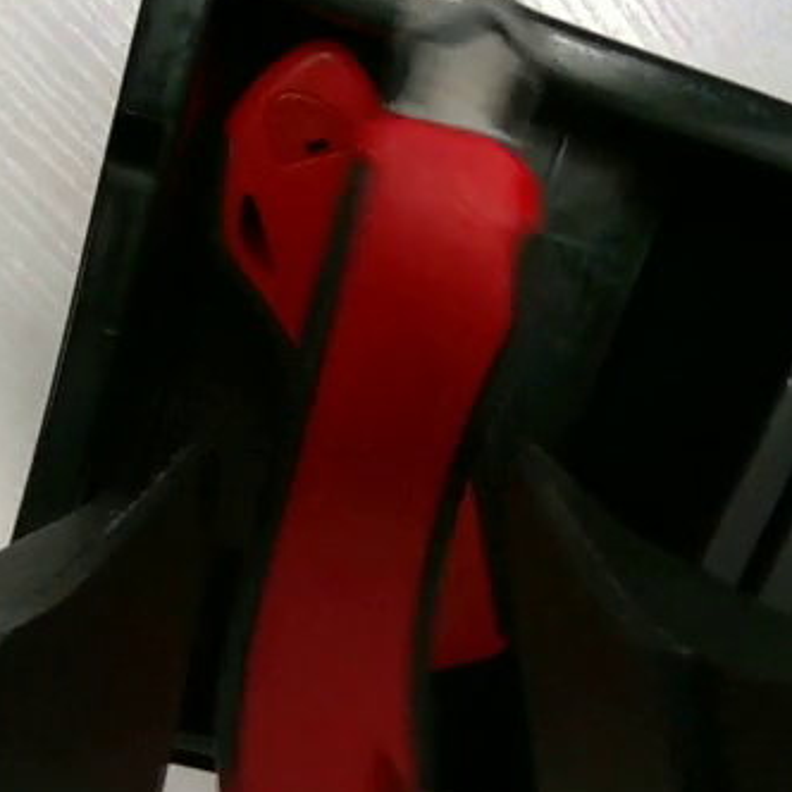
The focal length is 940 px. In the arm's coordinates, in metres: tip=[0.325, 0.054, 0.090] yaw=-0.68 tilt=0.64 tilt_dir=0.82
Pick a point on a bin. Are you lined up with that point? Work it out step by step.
Bin: pixel (115, 254)
Where the gripper would land if lowered vertically: (357, 466)
Gap right in the picture ~ -0.036 m
Gap up in the picture ~ 0.034 m
Picture right, in the arm's axes = (cos(yaw), sin(yaw)) = (cos(-0.68), sin(-0.68)) = (0.778, -0.629)
Picture up, in the arm's axes = (-sin(yaw), cos(yaw)) = (0.629, 0.778)
Move = gap right * picture right + gap up * picture up = -0.036 * (0.778, -0.629) + 0.034 * (0.629, 0.778) = (-0.007, 0.049) m
New position = tip + move = (0.325, 0.054) + (-0.007, 0.049) = (0.318, 0.103) m
Length of the move = sqrt((-0.007)**2 + 0.049**2) = 0.049 m
Lined up (within 0.02 m)? 0.049 >= 0.02, so no
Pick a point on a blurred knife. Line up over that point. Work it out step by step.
Blurred knife: pixel (375, 447)
Where the gripper would land if lowered vertically: (357, 466)
Gap right in the picture ~ 0.003 m
Gap up in the picture ~ 0.011 m
Picture right, in the arm's axes = (cos(yaw), sin(yaw)) = (cos(-0.68), sin(-0.68)) = (0.778, -0.629)
Picture up, in the arm's axes = (-sin(yaw), cos(yaw)) = (0.629, 0.778)
Move = gap right * picture right + gap up * picture up = 0.003 * (0.778, -0.629) + 0.011 * (0.629, 0.778) = (0.009, 0.007) m
New position = tip + move = (0.325, 0.054) + (0.009, 0.007) = (0.334, 0.061) m
Length of the move = sqrt(0.009**2 + 0.007**2) = 0.011 m
Lined up to begin with (within 0.02 m)? 0.011 < 0.02, so yes
